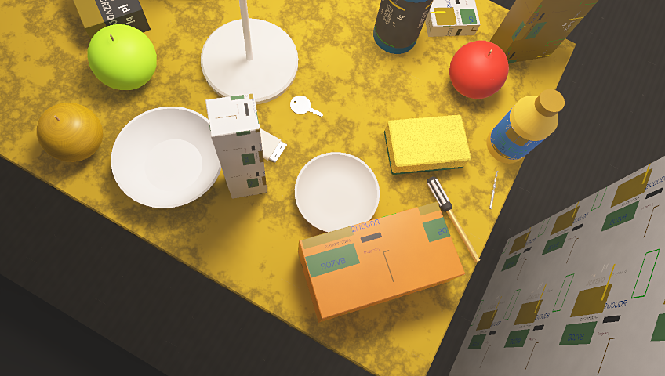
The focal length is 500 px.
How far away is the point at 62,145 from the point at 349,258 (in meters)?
0.36

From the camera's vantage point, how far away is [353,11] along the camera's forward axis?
2.495 feet

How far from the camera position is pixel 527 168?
1625 millimetres

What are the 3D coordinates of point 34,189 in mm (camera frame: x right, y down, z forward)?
(-867, 3, 1465)

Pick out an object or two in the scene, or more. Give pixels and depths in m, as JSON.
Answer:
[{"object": "key", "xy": [303, 106], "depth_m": 0.699}, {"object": "bowl", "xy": [165, 157], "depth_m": 0.657}, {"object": "bottle", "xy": [525, 126], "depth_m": 0.614}, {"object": "sponge", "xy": [426, 144], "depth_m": 0.663}]

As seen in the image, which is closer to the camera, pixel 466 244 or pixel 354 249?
pixel 354 249

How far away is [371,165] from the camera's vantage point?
2.240 feet

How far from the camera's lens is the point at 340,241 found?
0.58 m

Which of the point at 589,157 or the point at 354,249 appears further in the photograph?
the point at 589,157

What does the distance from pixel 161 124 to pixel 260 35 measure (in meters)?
0.19

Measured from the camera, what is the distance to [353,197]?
26.06 inches

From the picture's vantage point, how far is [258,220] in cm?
64.5

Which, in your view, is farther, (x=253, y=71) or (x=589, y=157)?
(x=589, y=157)

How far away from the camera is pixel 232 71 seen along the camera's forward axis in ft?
2.28

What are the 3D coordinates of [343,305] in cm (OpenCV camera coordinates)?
(1.3, 13.0, 55.5)

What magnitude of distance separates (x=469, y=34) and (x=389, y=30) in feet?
0.47

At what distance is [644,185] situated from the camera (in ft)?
3.02

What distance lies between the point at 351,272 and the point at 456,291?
156 mm
